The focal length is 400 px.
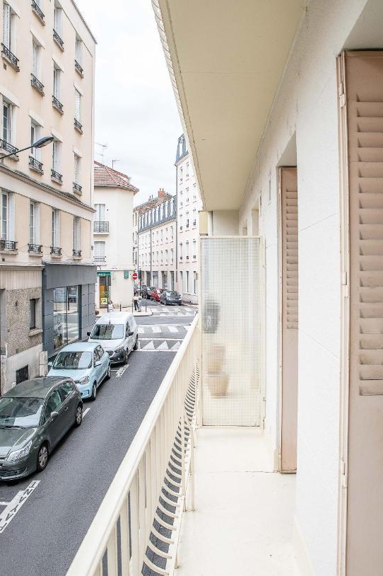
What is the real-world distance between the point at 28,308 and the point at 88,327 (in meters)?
6.74

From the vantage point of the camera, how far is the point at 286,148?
11.3ft

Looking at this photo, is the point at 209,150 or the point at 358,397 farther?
the point at 209,150

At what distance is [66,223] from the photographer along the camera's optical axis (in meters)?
16.7

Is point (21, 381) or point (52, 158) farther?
point (52, 158)

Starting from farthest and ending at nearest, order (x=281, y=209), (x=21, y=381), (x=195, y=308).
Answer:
(x=195, y=308) → (x=21, y=381) → (x=281, y=209)

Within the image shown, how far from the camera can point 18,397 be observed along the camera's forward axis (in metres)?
7.78

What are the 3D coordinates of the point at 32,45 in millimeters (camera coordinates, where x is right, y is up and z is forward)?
(-5369, 8197, 13450)

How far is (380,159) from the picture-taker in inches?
73.6

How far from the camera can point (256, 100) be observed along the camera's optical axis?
373cm

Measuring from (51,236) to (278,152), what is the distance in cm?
1317

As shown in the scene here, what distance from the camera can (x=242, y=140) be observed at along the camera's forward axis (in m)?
4.93

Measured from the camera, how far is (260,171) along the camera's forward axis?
5.39m

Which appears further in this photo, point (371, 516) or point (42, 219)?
point (42, 219)

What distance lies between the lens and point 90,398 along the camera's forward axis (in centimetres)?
1072

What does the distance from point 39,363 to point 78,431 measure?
5445mm

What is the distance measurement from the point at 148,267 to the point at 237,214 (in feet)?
148

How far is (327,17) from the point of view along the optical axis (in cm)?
204

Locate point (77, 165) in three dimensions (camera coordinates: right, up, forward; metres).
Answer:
(-5.19, 5.58, 18.17)

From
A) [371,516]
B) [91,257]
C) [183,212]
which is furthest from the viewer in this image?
[183,212]

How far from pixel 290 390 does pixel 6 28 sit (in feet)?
43.0

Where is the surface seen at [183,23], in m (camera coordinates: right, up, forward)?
(-0.05, 1.66, 2.48)

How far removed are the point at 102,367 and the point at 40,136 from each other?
8312 millimetres
